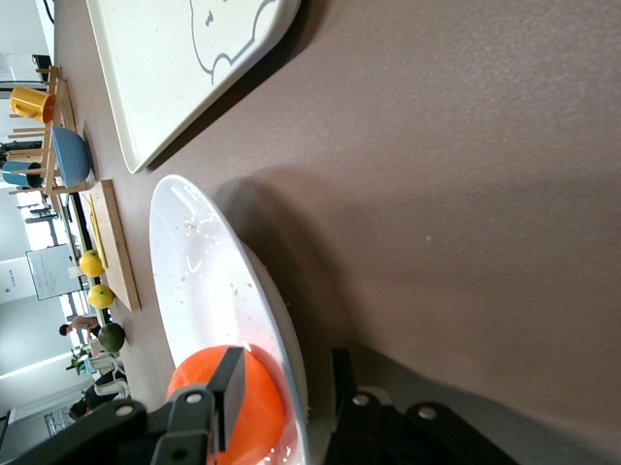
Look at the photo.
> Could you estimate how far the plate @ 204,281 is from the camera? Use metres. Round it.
0.29 metres
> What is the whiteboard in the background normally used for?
It is used for writing or drawing with markers that can be wiped off.
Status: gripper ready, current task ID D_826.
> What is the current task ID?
The current task ID is D_826.
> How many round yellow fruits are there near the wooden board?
Two
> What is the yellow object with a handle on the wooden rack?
A mug
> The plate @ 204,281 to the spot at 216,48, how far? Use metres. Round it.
0.17 metres
